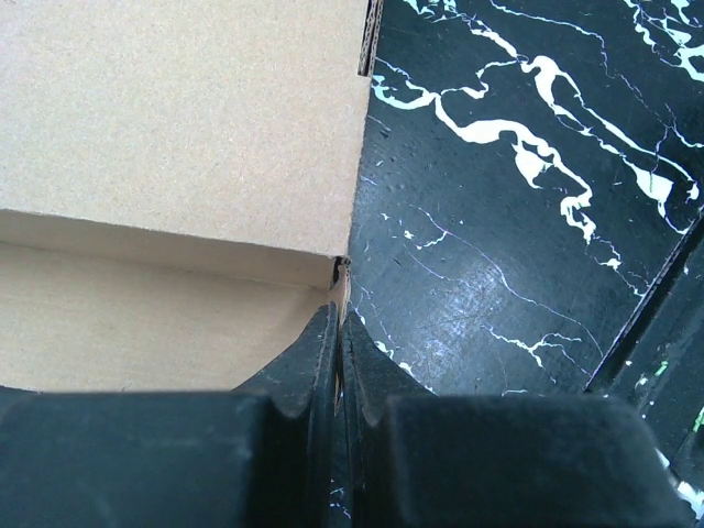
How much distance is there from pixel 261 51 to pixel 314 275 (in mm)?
76

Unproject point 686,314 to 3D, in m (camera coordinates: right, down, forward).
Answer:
(0.160, 0.022, 0.199)

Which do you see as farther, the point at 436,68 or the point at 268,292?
the point at 436,68

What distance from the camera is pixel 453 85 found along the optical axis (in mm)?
209

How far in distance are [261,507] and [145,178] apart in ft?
0.38

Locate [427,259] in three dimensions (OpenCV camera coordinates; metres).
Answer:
(0.037, -0.004, 0.194)

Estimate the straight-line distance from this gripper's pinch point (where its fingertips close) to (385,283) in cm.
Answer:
4.8

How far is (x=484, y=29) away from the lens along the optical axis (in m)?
0.21

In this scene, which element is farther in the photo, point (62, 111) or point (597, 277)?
point (597, 277)

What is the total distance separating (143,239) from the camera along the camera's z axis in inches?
5.52

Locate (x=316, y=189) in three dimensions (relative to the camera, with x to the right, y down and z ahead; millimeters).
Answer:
(-8, -23, 130)

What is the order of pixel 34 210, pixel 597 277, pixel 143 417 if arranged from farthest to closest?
pixel 597 277, pixel 34 210, pixel 143 417

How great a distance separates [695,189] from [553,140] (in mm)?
73

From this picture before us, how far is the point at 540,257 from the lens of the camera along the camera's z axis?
0.20 metres

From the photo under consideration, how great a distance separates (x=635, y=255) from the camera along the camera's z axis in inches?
7.86

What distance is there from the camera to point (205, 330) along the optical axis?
0.17m

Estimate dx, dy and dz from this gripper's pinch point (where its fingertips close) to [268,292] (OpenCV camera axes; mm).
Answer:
(-29, -9, 27)

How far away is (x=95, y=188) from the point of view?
128 mm

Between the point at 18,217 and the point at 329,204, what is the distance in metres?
0.10

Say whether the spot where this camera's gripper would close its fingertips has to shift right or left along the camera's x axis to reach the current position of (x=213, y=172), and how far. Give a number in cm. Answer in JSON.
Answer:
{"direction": "left", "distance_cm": 3.7}

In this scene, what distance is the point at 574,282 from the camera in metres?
0.20

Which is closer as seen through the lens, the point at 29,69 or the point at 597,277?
the point at 29,69

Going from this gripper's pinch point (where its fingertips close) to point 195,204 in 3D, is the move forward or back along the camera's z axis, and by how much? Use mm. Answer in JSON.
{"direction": "back", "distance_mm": 21}

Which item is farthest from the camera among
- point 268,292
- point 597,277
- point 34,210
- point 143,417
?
point 597,277

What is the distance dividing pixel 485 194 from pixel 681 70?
0.13m

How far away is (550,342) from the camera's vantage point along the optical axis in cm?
19.1

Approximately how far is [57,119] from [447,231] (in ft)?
0.50
